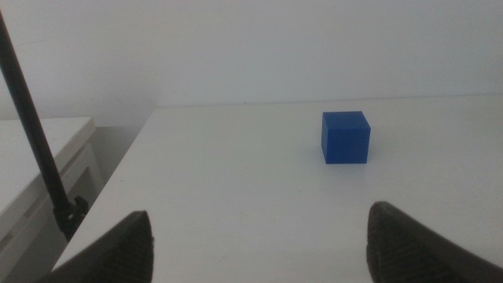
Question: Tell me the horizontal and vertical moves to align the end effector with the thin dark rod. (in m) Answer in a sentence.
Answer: Lining the jaws up with the thin dark rod requires a translation of 0.266 metres to the left and 0.013 metres up.

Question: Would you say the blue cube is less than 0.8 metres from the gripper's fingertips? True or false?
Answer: True.

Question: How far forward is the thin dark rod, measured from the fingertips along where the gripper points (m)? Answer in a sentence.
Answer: In the gripper's forward direction, the gap from the tips to the thin dark rod measures 0.292 metres.

